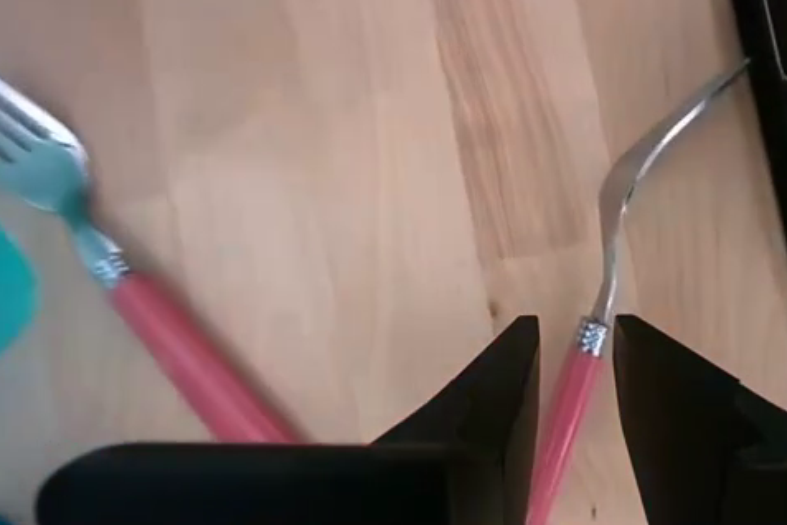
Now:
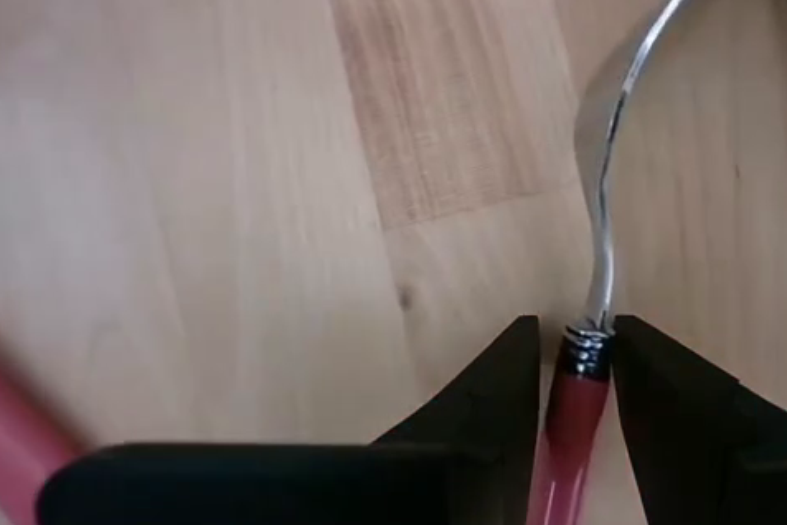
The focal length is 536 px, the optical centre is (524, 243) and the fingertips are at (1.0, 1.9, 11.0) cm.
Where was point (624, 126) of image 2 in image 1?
[639, 198]
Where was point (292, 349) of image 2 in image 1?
[413, 339]
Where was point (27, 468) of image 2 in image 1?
[231, 413]
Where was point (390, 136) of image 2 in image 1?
[488, 202]
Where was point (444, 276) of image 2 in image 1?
[521, 295]
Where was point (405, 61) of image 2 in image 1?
[501, 156]
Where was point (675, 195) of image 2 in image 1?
[674, 250]
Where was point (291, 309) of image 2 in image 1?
[413, 313]
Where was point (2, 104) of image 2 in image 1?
[219, 164]
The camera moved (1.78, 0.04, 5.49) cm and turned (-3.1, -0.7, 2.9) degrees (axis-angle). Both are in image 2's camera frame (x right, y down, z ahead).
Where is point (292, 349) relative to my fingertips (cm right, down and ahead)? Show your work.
In image 1: (413, 339)
Lens distortion: small
Corrected for the turn = (413, 339) rotated by (3.1, 0.7, -2.9) degrees = (425, 314)
Parallax in x = 425 - 292 = 133 px
Pixels from centre = 425 - 524 = -99 px
Depth = (focal length × move right - pixels from centre × move ahead) / parallax = (536 × 1.78 - (-99) × 5.49) / 133 = (954.08 - (-543.51)) / 133 = 1497.59 / 133 = 11.3 cm
Right of the camera = (x - centre x) × depth / focal length = (292 - 524) × 11.3 / 536 = -4.9 cm
Down from the camera = (y - centre y) × depth / focal length = (349 - 243) × 11.3 / 536 = 2.2 cm
From the fingertips = (right, down, depth) - fingertips = (-4.9, 2.2, 11.3) - (1.0, 1.9, 11.0) = (-5.9, 0.3, 0.3) cm
Would the fingertips close on that exact spot? no
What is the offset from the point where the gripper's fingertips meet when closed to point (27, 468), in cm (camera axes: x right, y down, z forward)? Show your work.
In image 1: (231, 413)
Lens distortion: small
Corrected for the turn = (231, 413) rotated by (3.1, 0.7, -2.9) degrees = (252, 395)
Parallax in x = 252 - 27 = 225 px
Pixels from centre = 252 - 524 = -272 px
Depth = (focal length × move right - pixels from centre × move ahead) / parallax = (536 × 1.78 - (-272) × 5.49) / 225 = (954.08 - (-1493.28)) / 225 = 2447.36 / 225 = 10.9 cm
Right of the camera = (x - centre x) × depth / focal length = (27 - 524) × 10.9 / 536 = -10.1 cm
Down from the camera = (y - centre y) × depth / focal length = (468 - 243) × 10.9 / 536 = 4.6 cm
From the fingertips = (right, down, depth) - fingertips = (-10.1, 4.6, 10.9) - (1.0, 1.9, 11.0) = (-11.1, 2.7, -0.1) cm
Would the fingertips close on that exact spot? no
